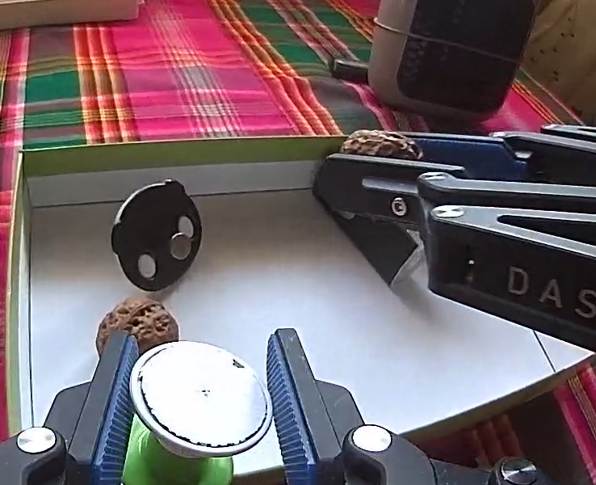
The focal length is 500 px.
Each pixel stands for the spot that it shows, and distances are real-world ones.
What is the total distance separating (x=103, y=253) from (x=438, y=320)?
0.519 ft

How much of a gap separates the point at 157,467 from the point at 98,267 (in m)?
0.111

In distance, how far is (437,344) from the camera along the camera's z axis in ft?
0.731

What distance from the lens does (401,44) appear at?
315mm

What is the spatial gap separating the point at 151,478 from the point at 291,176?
17.5cm

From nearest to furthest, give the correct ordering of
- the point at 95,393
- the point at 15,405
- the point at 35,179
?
the point at 95,393 → the point at 15,405 → the point at 35,179

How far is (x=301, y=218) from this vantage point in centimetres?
25.3

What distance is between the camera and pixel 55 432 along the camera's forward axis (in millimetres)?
76

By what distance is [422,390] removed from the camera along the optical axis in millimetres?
204

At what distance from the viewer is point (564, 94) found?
0.725 m

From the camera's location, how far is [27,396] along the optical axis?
0.482 feet

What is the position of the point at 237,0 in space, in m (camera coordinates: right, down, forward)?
(-0.053, -0.237, 0.447)

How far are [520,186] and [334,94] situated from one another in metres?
0.259

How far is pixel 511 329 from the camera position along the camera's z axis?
24.1cm

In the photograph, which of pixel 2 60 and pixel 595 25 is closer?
pixel 2 60

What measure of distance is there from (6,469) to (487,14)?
1.169ft

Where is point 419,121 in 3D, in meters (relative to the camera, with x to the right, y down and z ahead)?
(0.092, -0.087, 0.356)

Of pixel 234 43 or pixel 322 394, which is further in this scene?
pixel 234 43

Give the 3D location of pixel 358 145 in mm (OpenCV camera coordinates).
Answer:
(21, -33, 170)

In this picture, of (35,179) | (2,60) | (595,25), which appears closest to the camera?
(35,179)

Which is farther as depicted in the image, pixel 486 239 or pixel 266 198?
pixel 266 198

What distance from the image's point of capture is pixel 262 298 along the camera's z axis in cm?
21.5

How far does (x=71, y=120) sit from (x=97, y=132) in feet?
0.065
